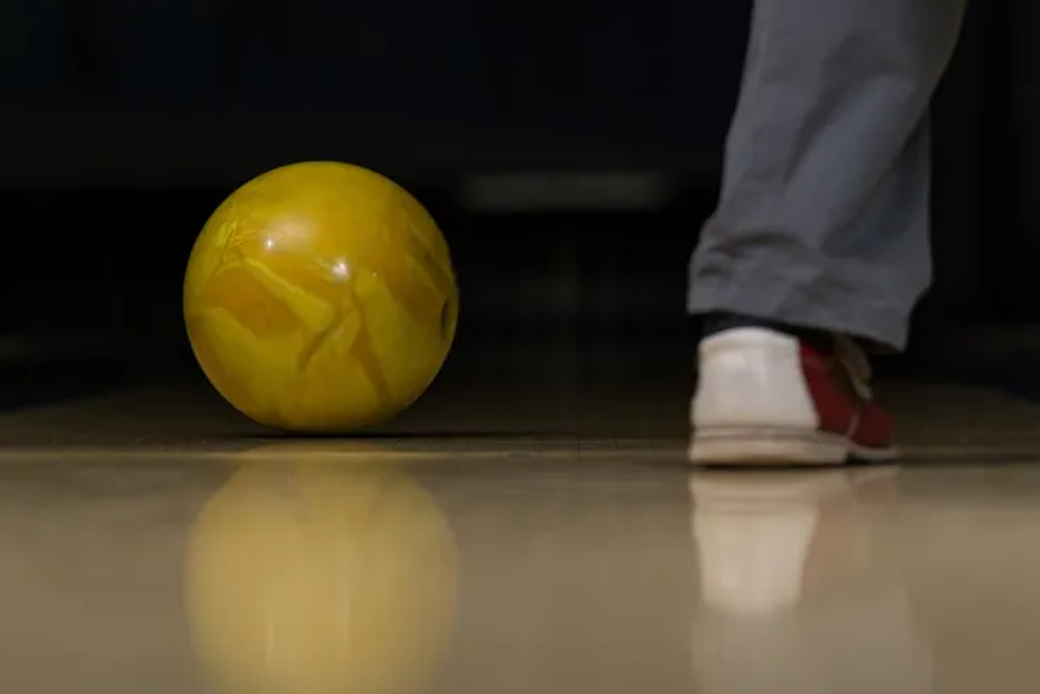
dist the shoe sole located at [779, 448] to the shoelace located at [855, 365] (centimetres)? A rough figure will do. It's about 10 centimetres.
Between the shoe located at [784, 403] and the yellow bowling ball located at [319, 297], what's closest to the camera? Going with the shoe.
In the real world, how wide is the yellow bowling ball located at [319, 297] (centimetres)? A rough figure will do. Approximately 22 centimetres.
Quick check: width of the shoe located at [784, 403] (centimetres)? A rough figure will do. Around 9 centimetres, I'd say.
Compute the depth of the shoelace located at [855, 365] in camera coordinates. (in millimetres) Close to 1751 millimetres.
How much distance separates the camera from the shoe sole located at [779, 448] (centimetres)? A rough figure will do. 169 centimetres, roughly.
